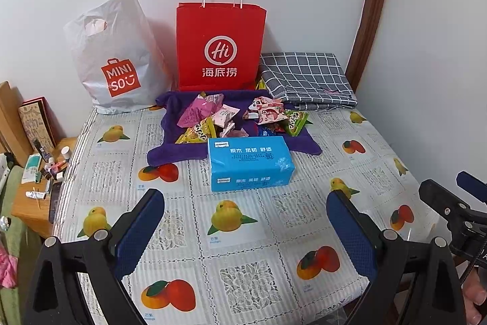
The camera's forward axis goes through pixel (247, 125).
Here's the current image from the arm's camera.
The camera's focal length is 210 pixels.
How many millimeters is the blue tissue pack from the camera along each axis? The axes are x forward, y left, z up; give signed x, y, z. [355, 5, -52]
